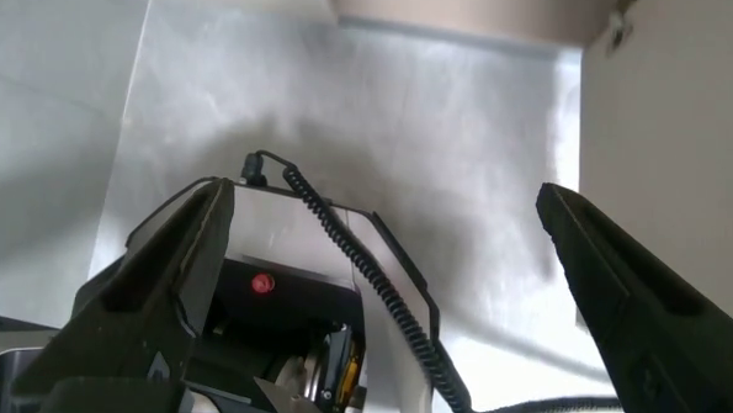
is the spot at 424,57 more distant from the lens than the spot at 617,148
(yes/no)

Yes

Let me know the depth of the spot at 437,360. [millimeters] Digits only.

491

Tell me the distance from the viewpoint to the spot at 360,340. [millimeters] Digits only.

510

